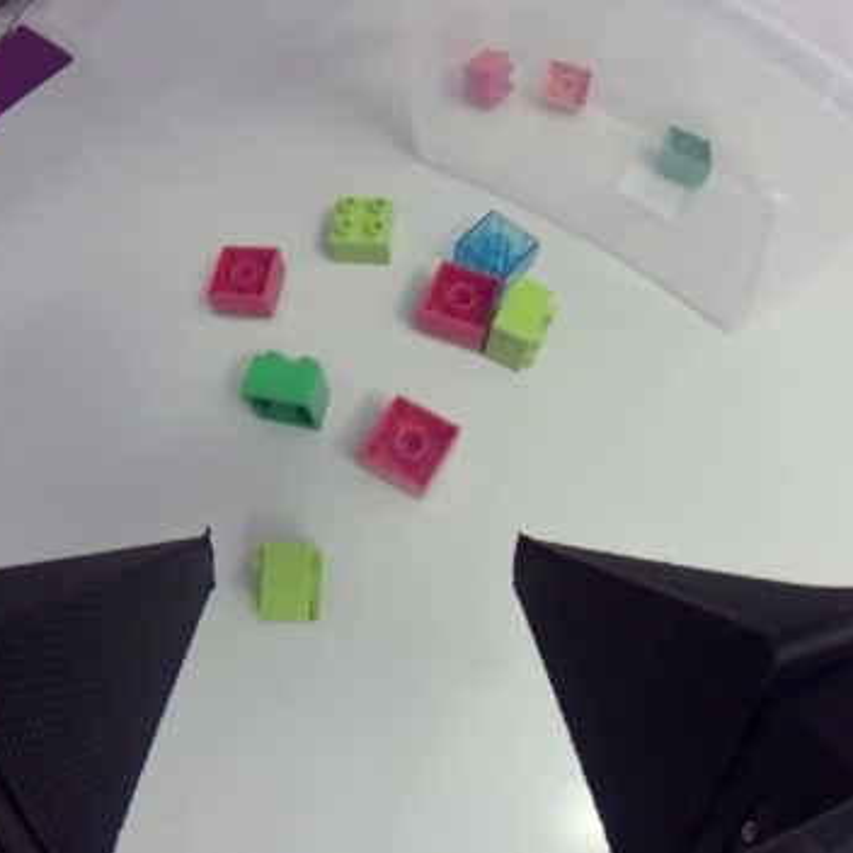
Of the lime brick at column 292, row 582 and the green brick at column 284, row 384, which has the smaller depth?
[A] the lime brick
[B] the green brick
A
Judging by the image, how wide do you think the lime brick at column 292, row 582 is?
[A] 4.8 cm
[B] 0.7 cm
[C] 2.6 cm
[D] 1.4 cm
C
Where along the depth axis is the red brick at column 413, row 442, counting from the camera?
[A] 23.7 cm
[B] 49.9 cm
A
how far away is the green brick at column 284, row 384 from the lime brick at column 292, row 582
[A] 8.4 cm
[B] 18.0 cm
A
